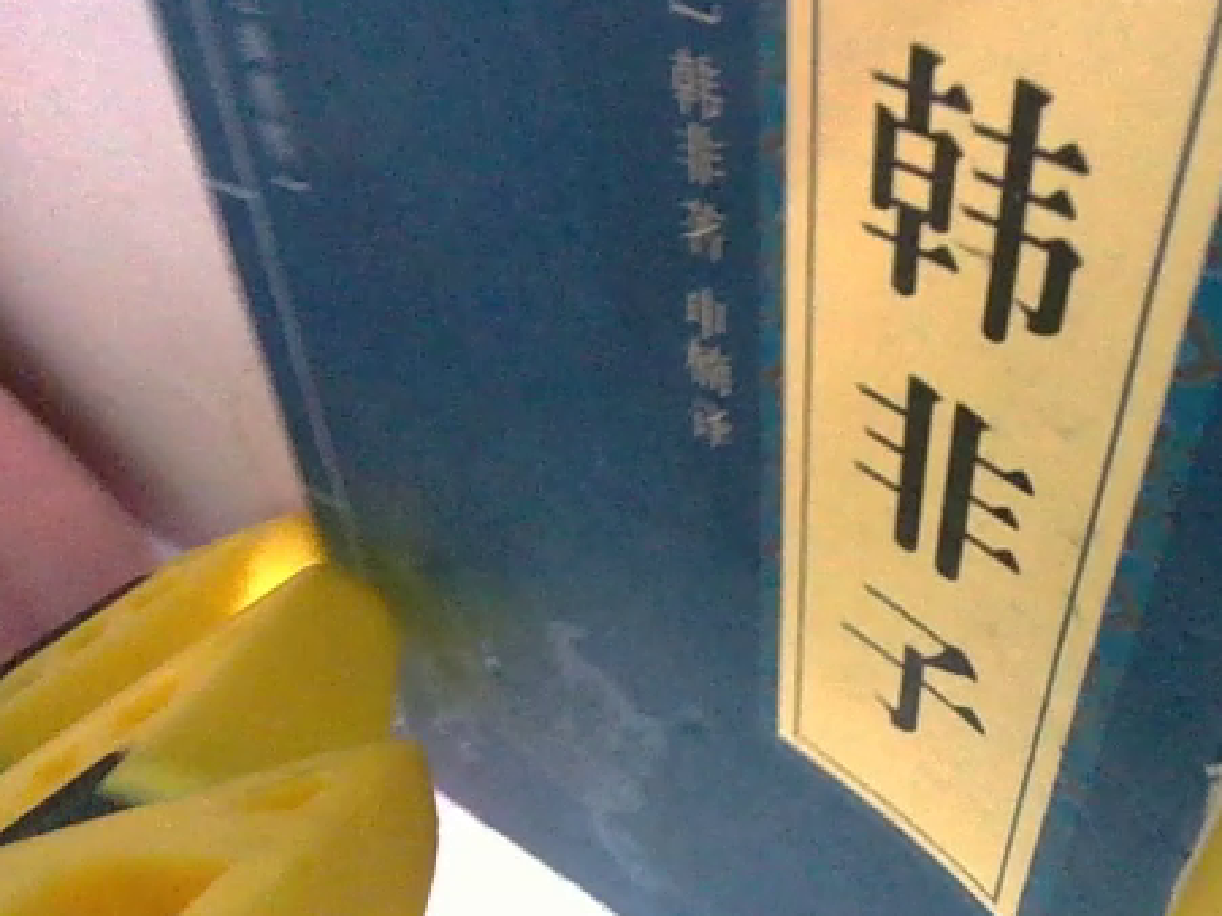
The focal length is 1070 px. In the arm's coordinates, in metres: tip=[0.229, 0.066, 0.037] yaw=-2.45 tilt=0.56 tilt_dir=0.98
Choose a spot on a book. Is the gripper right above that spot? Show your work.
Book: at (857, 245)
Where the gripper would land: (853, 698)
Offset right in the picture ≈ -0.002 m
Offset up in the picture ≈ 0.047 m
Picture right, in the arm's axes = (cos(yaw), sin(yaw)) = (cos(-2.45), sin(-2.45)) = (-0.770, -0.638)
Picture up, in the arm's axes = (-sin(yaw), cos(yaw)) = (0.638, -0.770)
Move = offset right × picture right + offset up × picture up = -0.002 × (-0.770, -0.638) + 0.047 × (0.638, -0.770) = (0.032, -0.035) m
Target = tip + move = (0.229, 0.066) + (0.032, -0.035) = (0.261, 0.031) m
Length of the move = √(0.032² + (-0.035)²) = 0.047 m
Lined up (within 0.02 m)? 0.047 ≥ 0.02, so no
